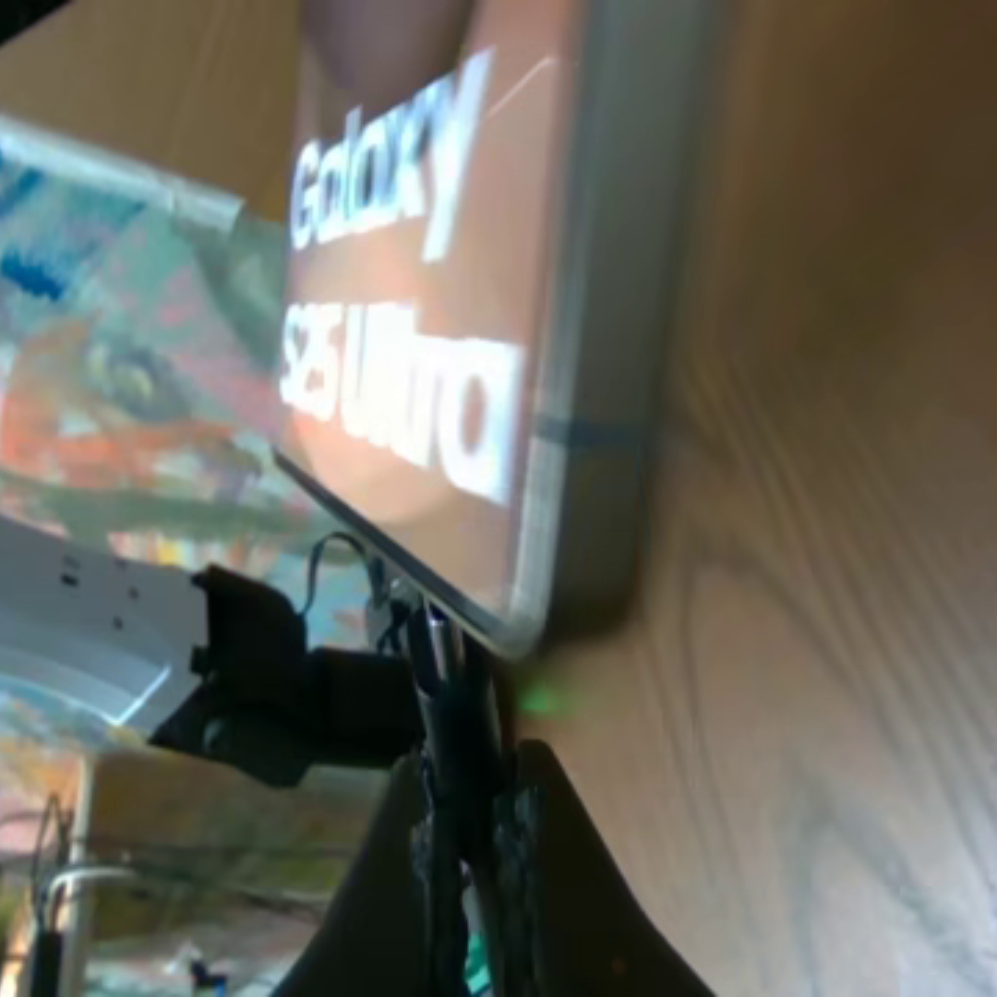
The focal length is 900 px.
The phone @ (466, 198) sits 6 centimetres from the gripper's fingertips.
